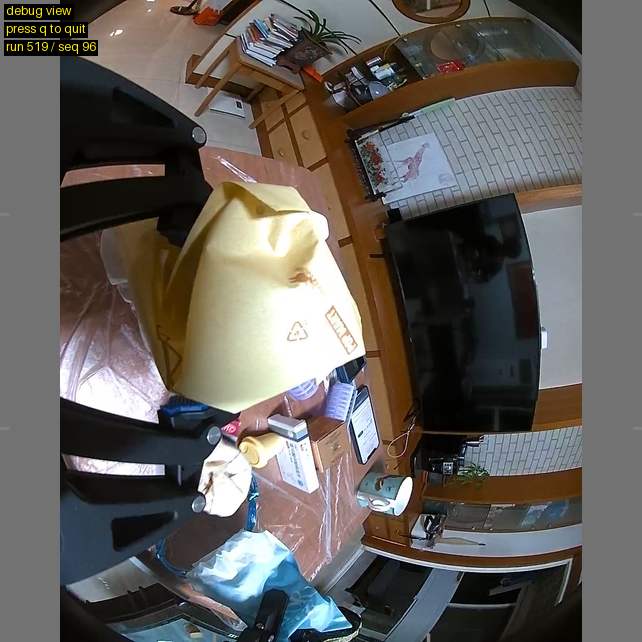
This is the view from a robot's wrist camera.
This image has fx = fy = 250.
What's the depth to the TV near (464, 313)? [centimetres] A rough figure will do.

about 106 centimetres

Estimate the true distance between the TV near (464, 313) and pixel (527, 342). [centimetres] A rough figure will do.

about 38 centimetres

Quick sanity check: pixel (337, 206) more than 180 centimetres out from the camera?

no

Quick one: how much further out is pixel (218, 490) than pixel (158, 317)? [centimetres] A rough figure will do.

about 6 centimetres

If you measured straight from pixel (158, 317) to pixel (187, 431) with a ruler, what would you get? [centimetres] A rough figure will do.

about 4 centimetres

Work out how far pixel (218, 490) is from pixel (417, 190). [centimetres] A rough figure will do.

about 166 centimetres

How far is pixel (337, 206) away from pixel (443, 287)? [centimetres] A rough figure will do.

about 66 centimetres

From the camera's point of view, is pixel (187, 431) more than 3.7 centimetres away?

yes

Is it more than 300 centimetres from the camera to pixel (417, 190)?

no

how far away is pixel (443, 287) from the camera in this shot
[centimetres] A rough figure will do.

about 110 centimetres

